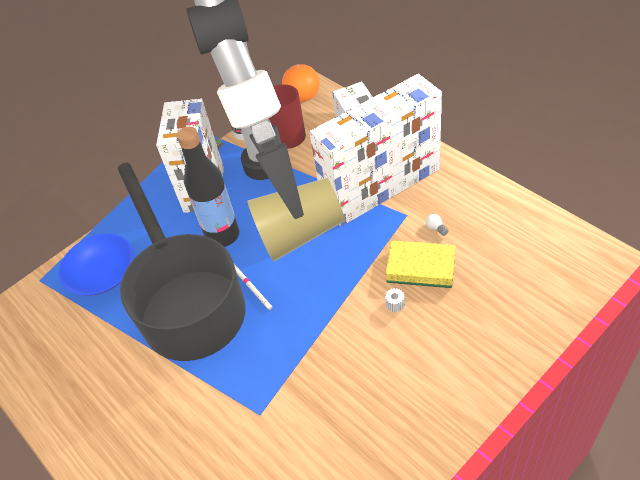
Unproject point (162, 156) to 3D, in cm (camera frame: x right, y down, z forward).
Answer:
(-25.4, -13.5, 111.7)

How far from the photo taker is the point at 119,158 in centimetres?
241.8

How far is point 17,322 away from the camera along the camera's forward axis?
1.12 m

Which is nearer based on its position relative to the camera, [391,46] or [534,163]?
[534,163]

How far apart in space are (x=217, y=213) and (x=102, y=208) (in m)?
1.30

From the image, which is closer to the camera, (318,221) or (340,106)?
(318,221)

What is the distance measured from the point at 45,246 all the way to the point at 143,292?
126.3 centimetres

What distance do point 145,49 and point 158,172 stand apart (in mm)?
1697

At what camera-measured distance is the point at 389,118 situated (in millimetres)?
1059

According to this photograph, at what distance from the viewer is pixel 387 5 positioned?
9.232 feet

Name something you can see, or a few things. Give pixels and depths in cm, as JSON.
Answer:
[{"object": "gear", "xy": [395, 300], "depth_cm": 103.5}, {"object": "cup", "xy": [301, 229], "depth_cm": 90.0}]

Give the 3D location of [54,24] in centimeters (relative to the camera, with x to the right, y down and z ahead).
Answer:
(-115.2, -93.5, 300.9)

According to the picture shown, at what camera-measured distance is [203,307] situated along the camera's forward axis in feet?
3.57

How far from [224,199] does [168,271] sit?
0.484ft

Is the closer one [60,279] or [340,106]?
[60,279]

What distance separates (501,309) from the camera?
1.03 m

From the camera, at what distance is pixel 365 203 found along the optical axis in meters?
1.16

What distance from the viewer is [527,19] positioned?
8.696 feet
